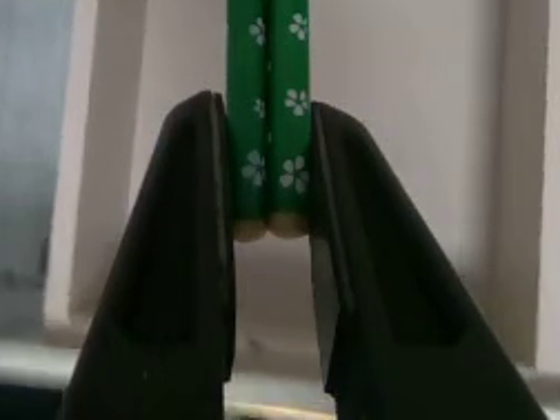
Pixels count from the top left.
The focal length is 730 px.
### In three-dimensional space, how far apart are the surface at (381, 70) and the surface at (461, 72)?
6.9 cm.

### In three-dimensional space, how far apart are the surface at (92, 181) and the surface at (441, 136)?
30.3 cm.

### In three-dimensional space, how far apart are the surface at (458, 70) and the surface at (394, 90)?
5.8 cm.

### is the surface at (381, 70) closer than 200 cm to the camera
Yes.

